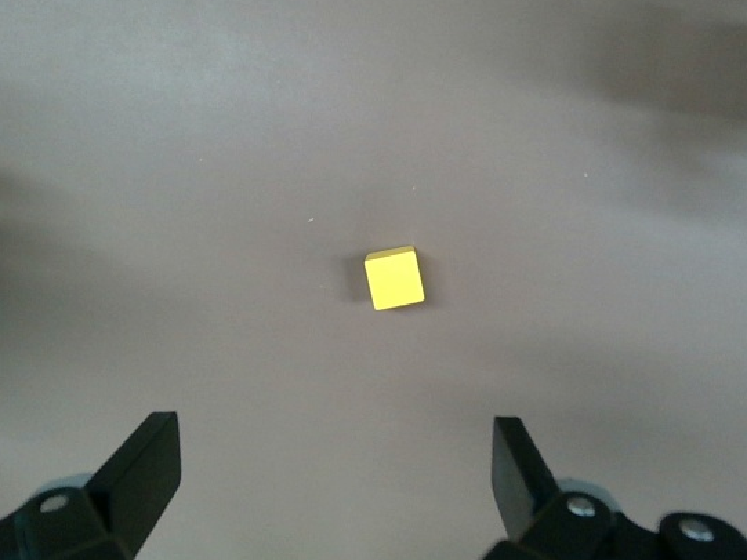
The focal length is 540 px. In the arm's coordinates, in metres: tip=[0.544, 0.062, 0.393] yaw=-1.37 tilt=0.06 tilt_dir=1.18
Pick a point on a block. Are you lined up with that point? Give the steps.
Block: pixel (394, 279)
Going straight down, the gripper lands at: (381, 268)
Offset right in the picture ≈ 0.012 m
Offset up in the picture ≈ -0.011 m
Picture right, in the arm's axes = (cos(yaw), sin(yaw)) = (cos(-1.37), sin(-1.37)) = (0.199, -0.980)
Picture up, in the arm's axes = (-sin(yaw), cos(yaw)) = (0.980, 0.199)
Move = offset right × picture right + offset up × picture up = 0.012 × (0.199, -0.980) + (-0.011) × (0.980, 0.199) = (-0.008, -0.014) m
Goal = tip + move = (0.544, 0.062) + (-0.008, -0.014) = (0.536, 0.048) m
Distance to move = √((-0.008)² + (-0.014)²) = 0.016 m
Lined up (within 0.02 m)? 0.016 < 0.02, so yes
